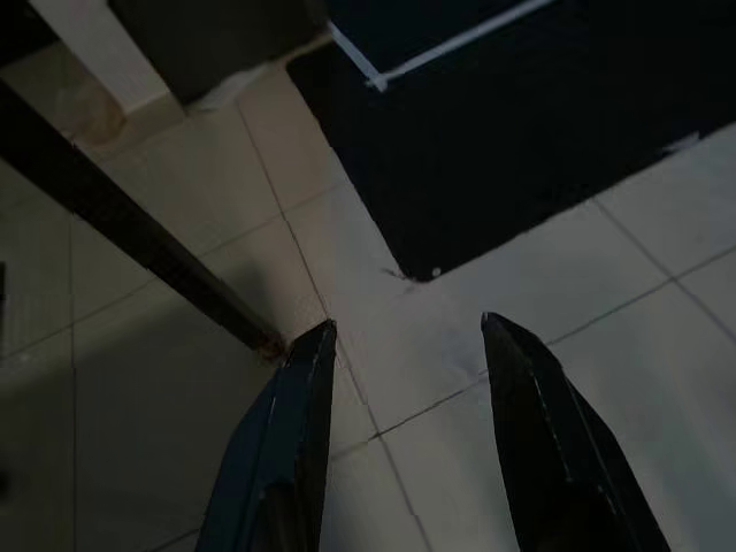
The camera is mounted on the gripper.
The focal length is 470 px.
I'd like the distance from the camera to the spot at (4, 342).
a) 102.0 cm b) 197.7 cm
a
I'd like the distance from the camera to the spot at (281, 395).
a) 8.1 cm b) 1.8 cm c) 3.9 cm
a
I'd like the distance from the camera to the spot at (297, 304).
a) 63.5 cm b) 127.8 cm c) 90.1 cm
c
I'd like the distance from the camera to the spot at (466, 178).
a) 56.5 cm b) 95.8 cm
b
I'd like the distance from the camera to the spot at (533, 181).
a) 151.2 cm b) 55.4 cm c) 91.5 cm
c
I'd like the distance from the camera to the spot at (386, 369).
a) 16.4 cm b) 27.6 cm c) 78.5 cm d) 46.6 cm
c
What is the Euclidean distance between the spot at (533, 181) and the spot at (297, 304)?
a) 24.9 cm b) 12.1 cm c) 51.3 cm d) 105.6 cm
c
